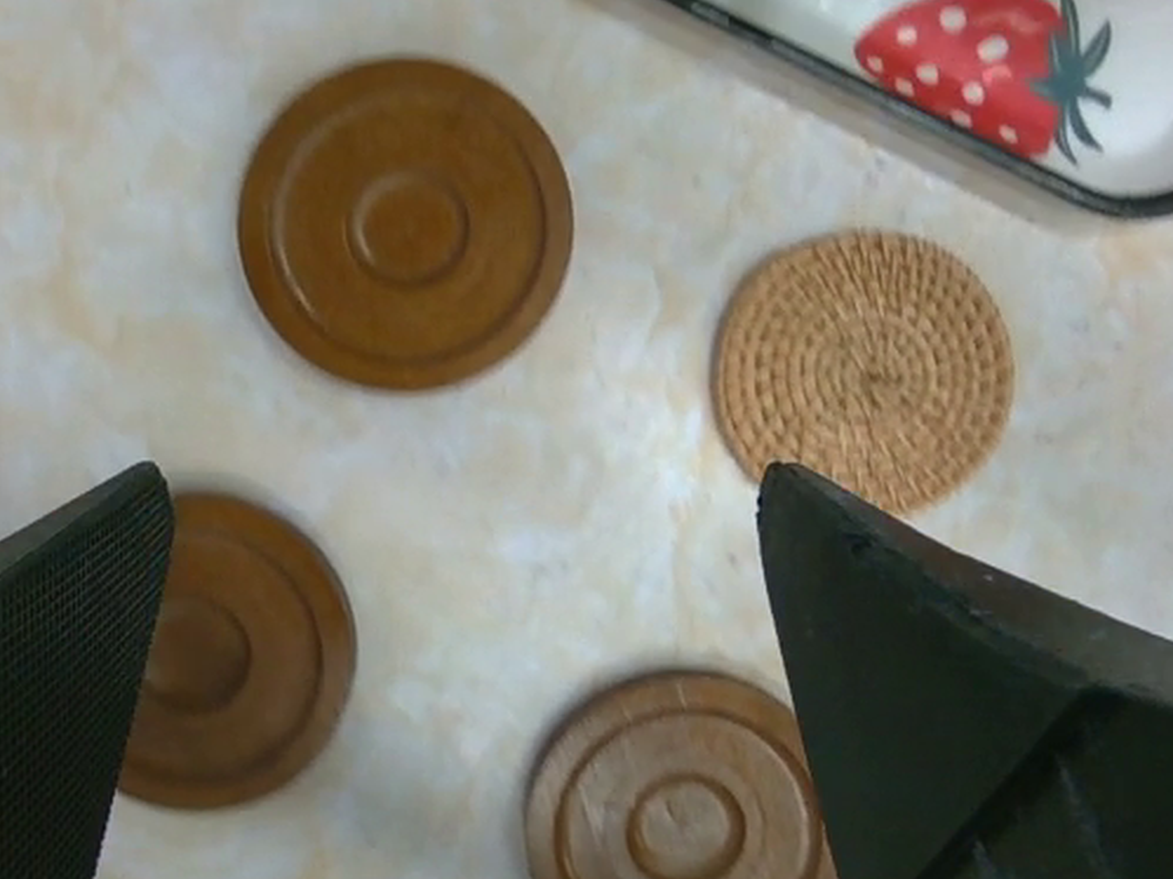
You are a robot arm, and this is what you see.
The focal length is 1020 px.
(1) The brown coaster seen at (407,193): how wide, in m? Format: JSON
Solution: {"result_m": 0.108}
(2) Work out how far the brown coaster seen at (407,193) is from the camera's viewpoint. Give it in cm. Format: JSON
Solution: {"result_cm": 33.4}
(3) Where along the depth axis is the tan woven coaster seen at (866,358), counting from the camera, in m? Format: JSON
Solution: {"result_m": 0.336}
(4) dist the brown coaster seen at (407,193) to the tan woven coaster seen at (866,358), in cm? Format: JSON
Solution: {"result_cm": 16.1}
